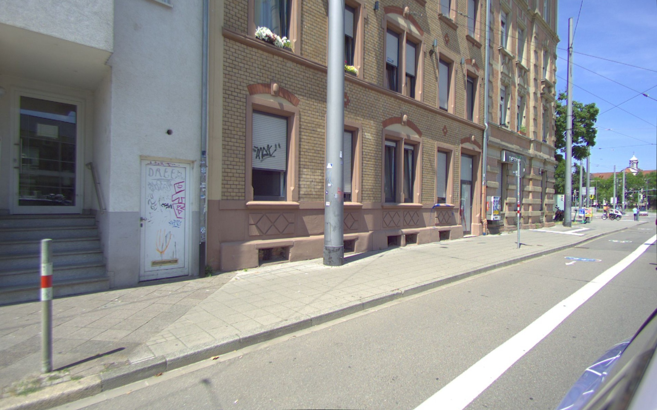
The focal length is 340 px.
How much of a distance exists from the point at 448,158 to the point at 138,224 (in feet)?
35.7

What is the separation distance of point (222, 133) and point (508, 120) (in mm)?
15230

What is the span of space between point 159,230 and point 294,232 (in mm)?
2886

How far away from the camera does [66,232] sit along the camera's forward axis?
5802 millimetres

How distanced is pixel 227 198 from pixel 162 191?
47.2 inches

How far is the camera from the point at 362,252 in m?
9.22

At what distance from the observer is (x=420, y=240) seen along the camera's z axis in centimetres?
1128

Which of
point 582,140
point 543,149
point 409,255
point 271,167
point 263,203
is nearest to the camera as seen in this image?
point 263,203

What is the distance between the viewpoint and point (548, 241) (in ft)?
42.9

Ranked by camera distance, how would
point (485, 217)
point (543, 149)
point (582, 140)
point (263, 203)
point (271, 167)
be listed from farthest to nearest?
point (582, 140)
point (543, 149)
point (485, 217)
point (271, 167)
point (263, 203)

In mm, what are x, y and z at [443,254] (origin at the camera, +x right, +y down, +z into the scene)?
(3237, 1397, 9203)

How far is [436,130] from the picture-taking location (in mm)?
12039

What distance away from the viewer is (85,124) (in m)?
6.71

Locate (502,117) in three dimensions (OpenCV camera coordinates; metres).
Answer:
(8.88, -4.04, 16.92)

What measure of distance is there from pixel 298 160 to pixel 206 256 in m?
2.92

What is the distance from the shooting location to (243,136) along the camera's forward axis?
700cm

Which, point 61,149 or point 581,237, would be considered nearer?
point 61,149

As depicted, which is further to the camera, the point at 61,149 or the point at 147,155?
the point at 61,149

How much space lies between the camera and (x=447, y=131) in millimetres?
12513

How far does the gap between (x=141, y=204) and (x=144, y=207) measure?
0.25 feet

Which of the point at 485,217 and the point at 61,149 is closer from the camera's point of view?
the point at 61,149

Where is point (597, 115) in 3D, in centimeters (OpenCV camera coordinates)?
(2231, -673, 2771)

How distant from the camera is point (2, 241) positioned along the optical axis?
5128 mm
